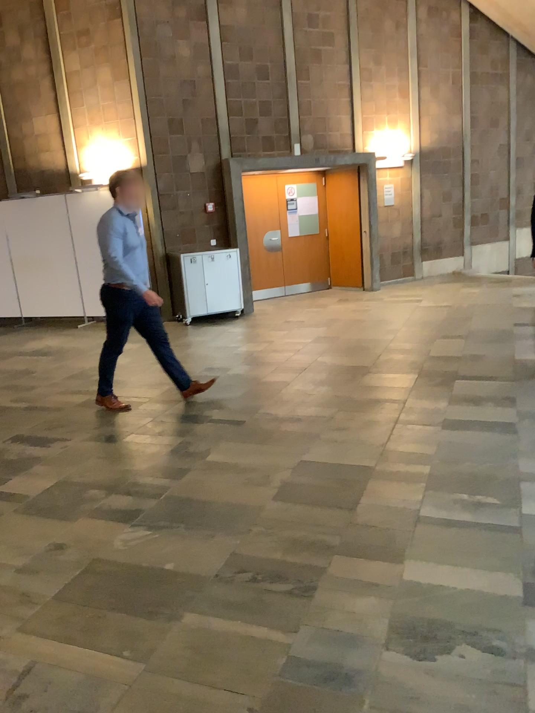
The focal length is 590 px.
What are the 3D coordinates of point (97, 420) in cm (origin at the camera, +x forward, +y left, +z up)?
(456, 131, -51)

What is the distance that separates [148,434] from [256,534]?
1639 mm

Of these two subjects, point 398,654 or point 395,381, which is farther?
point 395,381

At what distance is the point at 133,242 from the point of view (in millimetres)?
4418

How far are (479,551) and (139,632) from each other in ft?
4.68

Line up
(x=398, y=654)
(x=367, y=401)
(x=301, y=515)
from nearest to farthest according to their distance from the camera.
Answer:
1. (x=398, y=654)
2. (x=301, y=515)
3. (x=367, y=401)

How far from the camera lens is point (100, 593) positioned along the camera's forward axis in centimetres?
245

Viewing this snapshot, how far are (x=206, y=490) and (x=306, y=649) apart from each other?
137 cm

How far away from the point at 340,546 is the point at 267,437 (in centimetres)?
138

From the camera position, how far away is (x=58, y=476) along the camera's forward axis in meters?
3.62

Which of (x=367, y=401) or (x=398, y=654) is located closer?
(x=398, y=654)

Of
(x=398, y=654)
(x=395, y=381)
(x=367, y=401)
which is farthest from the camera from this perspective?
(x=395, y=381)

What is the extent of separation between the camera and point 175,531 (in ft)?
9.47

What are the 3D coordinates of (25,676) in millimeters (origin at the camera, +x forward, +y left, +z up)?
(2051, 842, -1115)

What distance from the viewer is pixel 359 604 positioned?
2254 mm

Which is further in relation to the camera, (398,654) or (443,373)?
(443,373)

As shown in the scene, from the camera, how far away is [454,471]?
129 inches

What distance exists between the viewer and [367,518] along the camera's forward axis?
113 inches

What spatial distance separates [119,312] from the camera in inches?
179

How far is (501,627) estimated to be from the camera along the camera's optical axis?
2.09m

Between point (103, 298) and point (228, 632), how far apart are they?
3.02 meters

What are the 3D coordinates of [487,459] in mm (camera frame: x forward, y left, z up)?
(3379, -1247, -599)

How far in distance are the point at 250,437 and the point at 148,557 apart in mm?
1420
